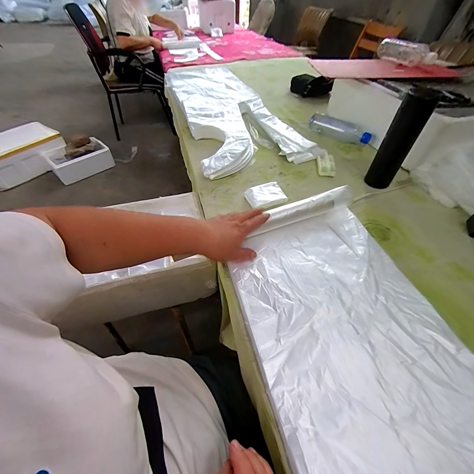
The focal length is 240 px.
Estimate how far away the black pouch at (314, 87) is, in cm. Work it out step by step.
Edges: (290, 83), (332, 89)
Real span ~ 19.2 cm
Span in the image = sqrt((332 - 290)**2 + (89 - 83)**2) = 42 px
Depth = focal length * real span / span in the image = 240 * 19.2 / 42 = 109.7 cm
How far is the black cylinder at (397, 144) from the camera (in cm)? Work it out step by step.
Edges: (427, 88), (375, 188)
Real span ~ 26.4 cm
Span in the image = sqrt((427 - 375)**2 + (188 - 88)**2) = 113 px
Depth = focal length * real span / span in the image = 240 * 26.4 / 113 = 56.1 cm
